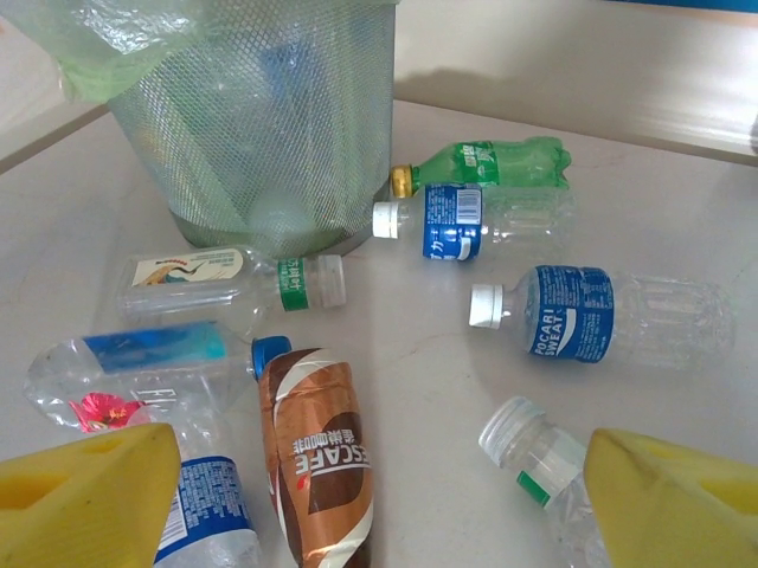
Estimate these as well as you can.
Of the crushed bottle at <142, 355> and the green bottle at <498, 163>, the object with the larger distance to the gripper's fingertips is the green bottle.
Looking at the white-capped bottle at <533, 450> and the blue-labelled bottle at <592, 314>, the one lying closer to the gripper's fingertips is the white-capped bottle.
Vertical direction in the photo, the green bottle at <498, 163> to the brown coffee bottle at <318, 450>: down.
The brown coffee bottle at <318, 450> is placed, relative to the crushed bottle at <142, 355>, to the right in this shot.
the depth move for the green bottle at <498, 163> to reach the brown coffee bottle at <318, 450>, relative to the camera, is closer
